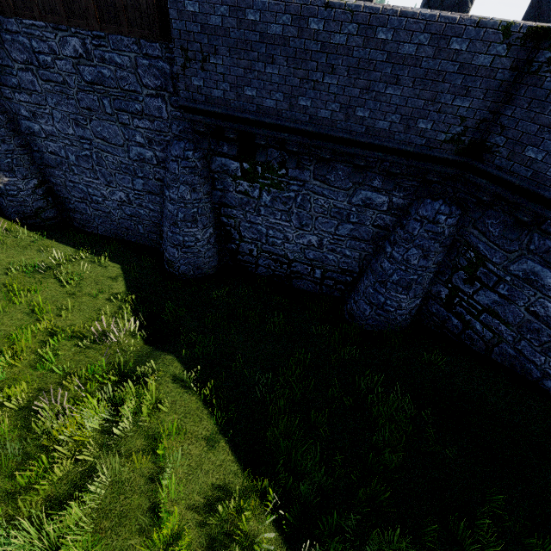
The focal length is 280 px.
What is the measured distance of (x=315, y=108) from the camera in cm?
721

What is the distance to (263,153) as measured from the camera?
8.70 meters

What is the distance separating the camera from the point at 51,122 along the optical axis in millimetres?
10539

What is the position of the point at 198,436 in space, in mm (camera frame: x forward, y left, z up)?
(6016, 1682, -3506)

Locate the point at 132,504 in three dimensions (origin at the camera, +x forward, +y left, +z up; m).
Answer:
(4.80, 2.50, -4.00)

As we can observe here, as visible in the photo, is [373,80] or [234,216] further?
[234,216]

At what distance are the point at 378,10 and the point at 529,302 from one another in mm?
7639

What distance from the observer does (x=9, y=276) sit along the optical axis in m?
9.77

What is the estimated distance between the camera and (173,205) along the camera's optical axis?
10.0 meters

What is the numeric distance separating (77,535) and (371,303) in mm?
8770

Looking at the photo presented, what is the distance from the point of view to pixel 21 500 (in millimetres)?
4773

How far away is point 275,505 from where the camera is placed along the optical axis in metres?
5.17

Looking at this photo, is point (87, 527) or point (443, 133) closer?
point (87, 527)

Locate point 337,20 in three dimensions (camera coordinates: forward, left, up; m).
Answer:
(6.02, -1.34, 5.57)

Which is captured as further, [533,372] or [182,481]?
[533,372]

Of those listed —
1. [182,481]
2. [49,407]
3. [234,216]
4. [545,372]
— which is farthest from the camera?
[234,216]

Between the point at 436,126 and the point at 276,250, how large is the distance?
6539mm

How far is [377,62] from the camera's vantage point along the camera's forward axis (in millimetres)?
6254

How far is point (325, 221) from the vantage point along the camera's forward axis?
9.75 m

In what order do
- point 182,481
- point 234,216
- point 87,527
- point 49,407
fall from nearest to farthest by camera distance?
point 87,527 < point 182,481 < point 49,407 < point 234,216

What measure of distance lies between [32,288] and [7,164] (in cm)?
614

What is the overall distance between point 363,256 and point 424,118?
4732mm

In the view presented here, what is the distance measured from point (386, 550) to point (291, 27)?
34.9 feet
